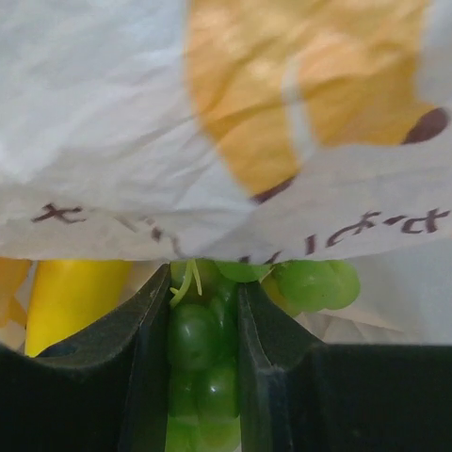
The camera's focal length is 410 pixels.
<question>If you faced the camera, which of your ears, right or left, would be farther from the plastic bag at (100, 129)?</question>
<answer>left</answer>
<question>Would panning the wrist camera slightly left bring the plastic bag at (100, 129) nearer the image centre?</question>
<answer>yes</answer>
